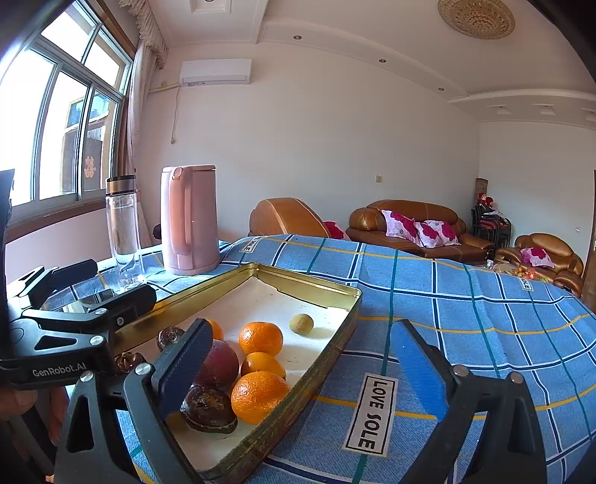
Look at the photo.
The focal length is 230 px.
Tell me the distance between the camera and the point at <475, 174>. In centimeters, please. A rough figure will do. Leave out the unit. 320
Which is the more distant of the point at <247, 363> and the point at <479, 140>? point at <479, 140>
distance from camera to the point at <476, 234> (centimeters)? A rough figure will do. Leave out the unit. 301
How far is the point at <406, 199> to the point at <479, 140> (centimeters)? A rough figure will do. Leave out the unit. 250
